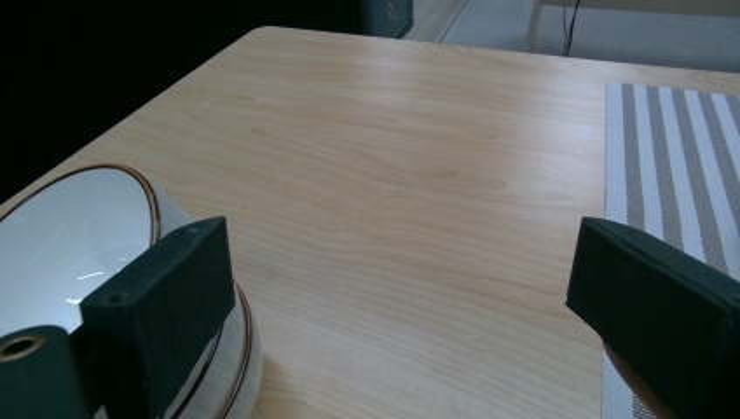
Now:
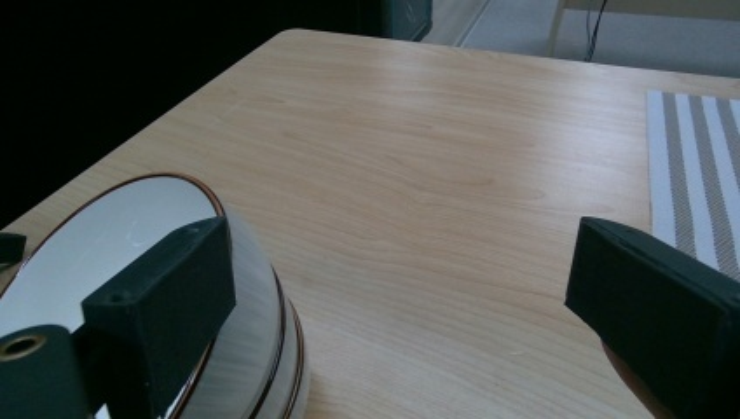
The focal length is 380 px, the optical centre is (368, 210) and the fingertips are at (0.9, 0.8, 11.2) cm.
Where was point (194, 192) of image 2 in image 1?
[132, 183]
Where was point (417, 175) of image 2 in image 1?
[383, 168]
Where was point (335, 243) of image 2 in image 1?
[299, 236]
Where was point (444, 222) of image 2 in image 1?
[406, 213]
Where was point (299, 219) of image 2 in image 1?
[264, 213]
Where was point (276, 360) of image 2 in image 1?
[215, 344]
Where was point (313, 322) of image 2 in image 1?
[274, 313]
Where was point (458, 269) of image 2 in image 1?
[418, 258]
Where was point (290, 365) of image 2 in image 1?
[235, 352]
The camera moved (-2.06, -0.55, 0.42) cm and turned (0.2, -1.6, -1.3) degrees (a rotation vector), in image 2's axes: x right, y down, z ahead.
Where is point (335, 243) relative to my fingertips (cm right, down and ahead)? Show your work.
Same point in image 1: (299, 236)
Lens distortion: small
Without the rotation = (299, 236) rotated by (-0.2, 1.6, 1.3) degrees = (309, 236)
Parallax in x = 309 - 335 = -26 px
Pixels from centre = 309 - 368 = -59 px
Depth = (focal length * move right - pixels from centre * move ahead) / parallax = (380 * (-2.06) - (-59) * 0.42) / (-26) = (-782.8 - (-24.78)) / (-26) = -758.02 / (-26) = 29.2 cm
Right of the camera = (x - centre x) * depth / focal length = (335 - 368) * 29.2 / 380 = -2.5 cm
Down from the camera = (y - centre y) * depth / focal length = (243 - 210) * 29.2 / 380 = 2.5 cm
From the fingertips = (right, down, depth) - fingertips = (-2.5, 2.5, 29.2) - (0.9, 0.8, 11.2) = (-3.4, 1.7, 18.0) cm
Between the fingers? no
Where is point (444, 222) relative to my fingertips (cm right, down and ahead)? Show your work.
Same point in image 1: (406, 213)
Lens distortion: small
Without the rotation = (406, 213) rotated by (-0.2, 1.6, 1.3) degrees = (417, 215)
Parallax in x = 417 - 444 = -27 px
Pixels from centre = 417 - 368 = 49 px
Depth = (focal length * move right - pixels from centre * move ahead) / parallax = (380 * (-2.06) - 49 * 0.42) / (-27) = (-782.8 - 20.58) / (-27) = -803.38 / (-27) = 29.8 cm
Right of the camera = (x - centre x) * depth / focal length = (444 - 368) * 29.8 / 380 = 6.0 cm
Down from the camera = (y - centre y) * depth / focal length = (222 - 210) * 29.8 / 380 = 0.9 cm
From the fingertips = (right, down, depth) - fingertips = (6.0, 0.9, 29.8) - (0.9, 0.8, 11.2) = (5.1, 0.1, 18.6) cm
Between the fingers? no
